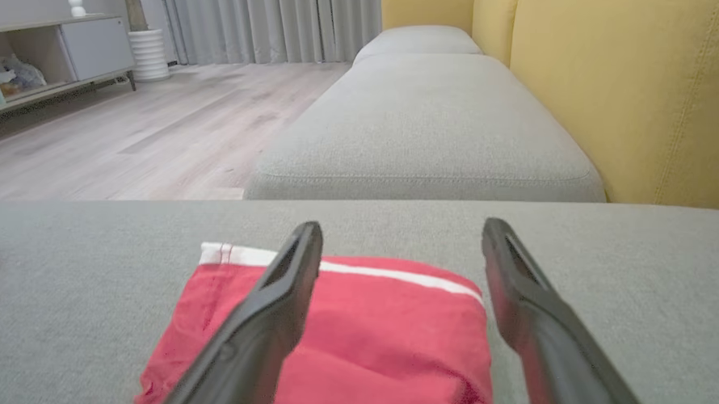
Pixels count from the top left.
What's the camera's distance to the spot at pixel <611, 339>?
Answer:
approximately 22.9 cm
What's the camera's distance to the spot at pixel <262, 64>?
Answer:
approximately 365.7 cm
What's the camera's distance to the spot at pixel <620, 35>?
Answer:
approximately 57.3 cm
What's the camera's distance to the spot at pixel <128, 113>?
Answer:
approximately 232.4 cm
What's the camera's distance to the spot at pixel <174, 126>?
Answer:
approximately 204.8 cm
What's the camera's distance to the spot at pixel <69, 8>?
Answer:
approximately 269.6 cm
